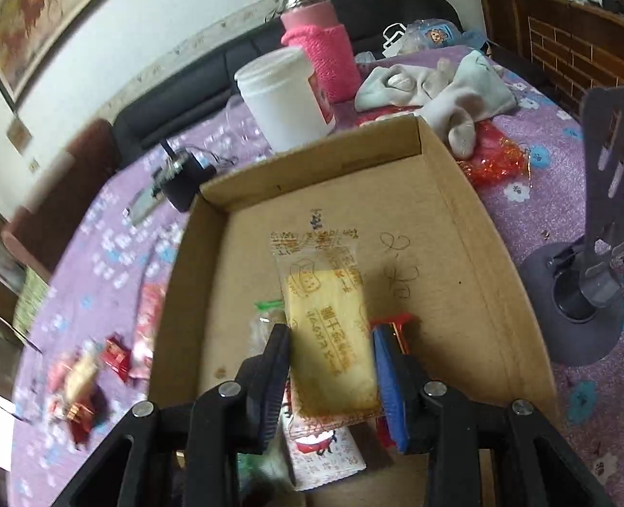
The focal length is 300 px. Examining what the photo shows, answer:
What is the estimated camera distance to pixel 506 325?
0.119 meters

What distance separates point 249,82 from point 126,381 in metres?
0.309

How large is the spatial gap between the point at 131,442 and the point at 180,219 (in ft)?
1.061

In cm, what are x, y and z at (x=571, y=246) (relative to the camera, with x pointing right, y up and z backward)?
(15.5, 0.4, -12.7)

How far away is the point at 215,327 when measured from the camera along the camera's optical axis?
0.208m

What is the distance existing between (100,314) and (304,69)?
1.206 ft

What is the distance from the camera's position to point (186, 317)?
8.06 inches

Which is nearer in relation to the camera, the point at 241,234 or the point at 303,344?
the point at 303,344

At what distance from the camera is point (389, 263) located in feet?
0.594

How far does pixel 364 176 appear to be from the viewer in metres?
0.237

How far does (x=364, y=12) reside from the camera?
95.5 centimetres

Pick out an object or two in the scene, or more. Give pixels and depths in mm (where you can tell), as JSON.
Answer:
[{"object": "grey phone stand", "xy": [594, 268]}, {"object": "yellow biscuit packet", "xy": [330, 340], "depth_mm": 115}, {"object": "shallow cardboard box", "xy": [503, 278], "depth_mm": 120}]

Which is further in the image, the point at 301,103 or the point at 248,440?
the point at 301,103

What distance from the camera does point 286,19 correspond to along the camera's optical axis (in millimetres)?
292

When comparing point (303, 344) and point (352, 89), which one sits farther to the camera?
point (352, 89)

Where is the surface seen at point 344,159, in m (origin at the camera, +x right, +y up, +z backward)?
(0.026, 0.078, -0.235)

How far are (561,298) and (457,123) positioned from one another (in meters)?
0.165

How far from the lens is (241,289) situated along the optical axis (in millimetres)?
218
